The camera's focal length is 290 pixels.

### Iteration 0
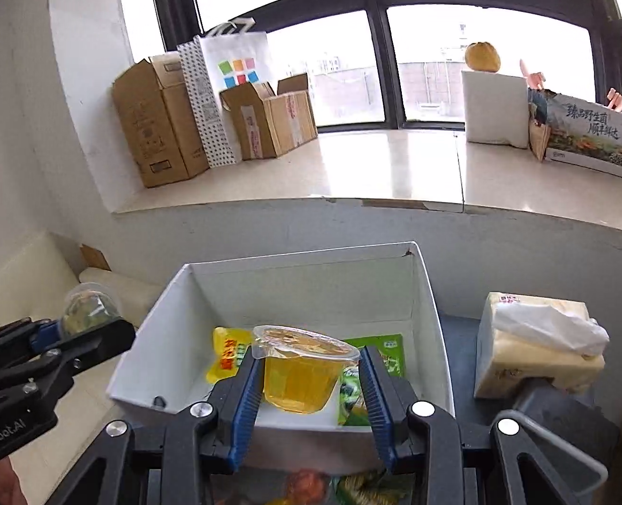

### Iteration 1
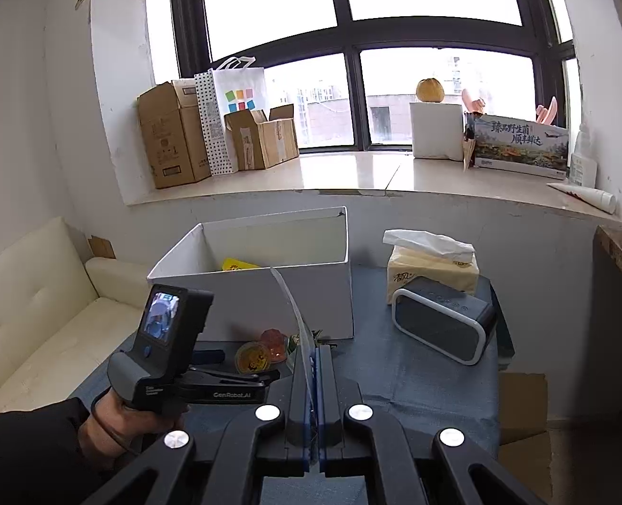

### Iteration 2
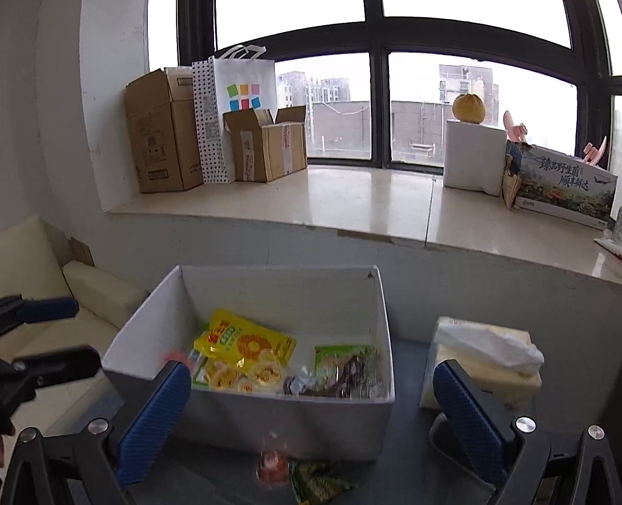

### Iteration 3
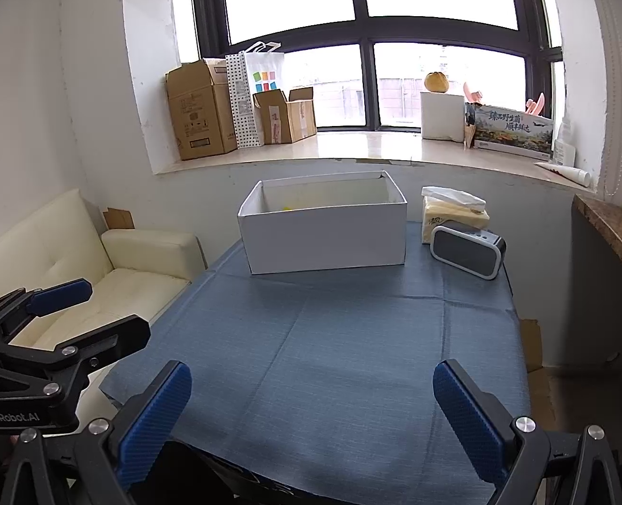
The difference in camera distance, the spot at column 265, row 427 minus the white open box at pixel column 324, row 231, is -8in.
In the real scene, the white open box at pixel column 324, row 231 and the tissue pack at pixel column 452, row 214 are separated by 10in, point to point.
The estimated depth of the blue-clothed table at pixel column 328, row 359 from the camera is 14in.
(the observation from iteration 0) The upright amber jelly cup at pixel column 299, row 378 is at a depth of 4in.
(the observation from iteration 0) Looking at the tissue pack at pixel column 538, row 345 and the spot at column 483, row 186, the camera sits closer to the tissue pack at pixel column 538, row 345.
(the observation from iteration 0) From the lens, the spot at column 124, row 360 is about 9in away.
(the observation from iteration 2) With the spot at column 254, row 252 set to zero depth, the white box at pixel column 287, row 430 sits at -13in.
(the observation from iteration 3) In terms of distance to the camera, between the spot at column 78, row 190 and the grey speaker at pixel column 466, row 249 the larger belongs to the spot at column 78, row 190.
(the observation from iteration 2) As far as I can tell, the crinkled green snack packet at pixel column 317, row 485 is 8in from the camera.
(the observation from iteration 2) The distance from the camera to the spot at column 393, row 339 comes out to 16in.
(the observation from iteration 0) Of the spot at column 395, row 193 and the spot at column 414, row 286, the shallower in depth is the spot at column 414, row 286.
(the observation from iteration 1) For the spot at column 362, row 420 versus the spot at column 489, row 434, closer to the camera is the spot at column 362, row 420.
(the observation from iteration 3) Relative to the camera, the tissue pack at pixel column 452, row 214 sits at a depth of 20in.
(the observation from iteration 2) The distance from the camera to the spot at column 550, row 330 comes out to 14in.
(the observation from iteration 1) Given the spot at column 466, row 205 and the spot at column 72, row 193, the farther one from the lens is the spot at column 72, row 193.
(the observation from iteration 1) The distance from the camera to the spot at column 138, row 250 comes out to 39in.
